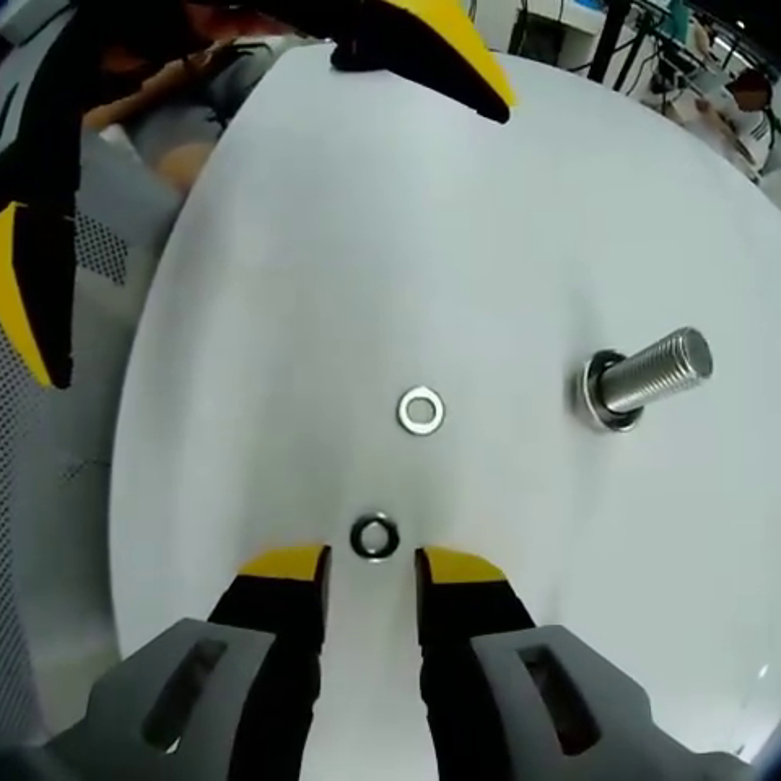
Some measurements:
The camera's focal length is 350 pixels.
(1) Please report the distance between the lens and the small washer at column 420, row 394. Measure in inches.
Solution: roughly 5.5 inches
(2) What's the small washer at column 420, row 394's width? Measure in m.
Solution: roughly 0.019 metres
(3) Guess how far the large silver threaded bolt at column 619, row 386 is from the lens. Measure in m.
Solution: roughly 0.104 metres
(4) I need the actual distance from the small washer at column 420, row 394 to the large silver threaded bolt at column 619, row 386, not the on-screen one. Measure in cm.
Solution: roughly 8.2 centimetres
